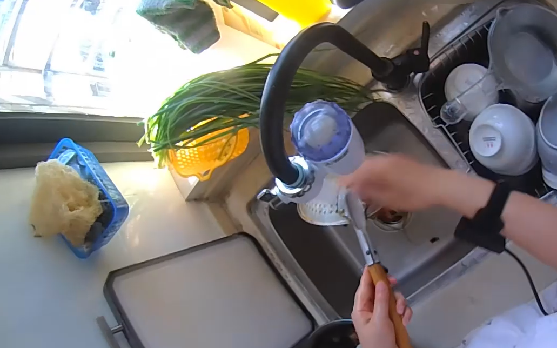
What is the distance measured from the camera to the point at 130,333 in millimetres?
415

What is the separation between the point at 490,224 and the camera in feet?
1.160

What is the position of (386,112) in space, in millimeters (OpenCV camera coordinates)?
(255, -153, 764)

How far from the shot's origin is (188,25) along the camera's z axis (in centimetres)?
40.0

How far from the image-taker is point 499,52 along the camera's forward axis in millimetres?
454

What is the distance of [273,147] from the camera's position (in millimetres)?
326

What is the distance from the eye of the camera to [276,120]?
0.316 m

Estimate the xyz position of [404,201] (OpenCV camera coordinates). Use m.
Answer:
(0.151, 0.033, 0.378)

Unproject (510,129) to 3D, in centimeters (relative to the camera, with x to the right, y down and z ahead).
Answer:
(36.2, -8.0, 43.0)

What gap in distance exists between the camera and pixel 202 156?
2.234 ft

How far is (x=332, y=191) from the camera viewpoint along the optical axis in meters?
0.488

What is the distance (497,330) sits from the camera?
34.8 centimetres
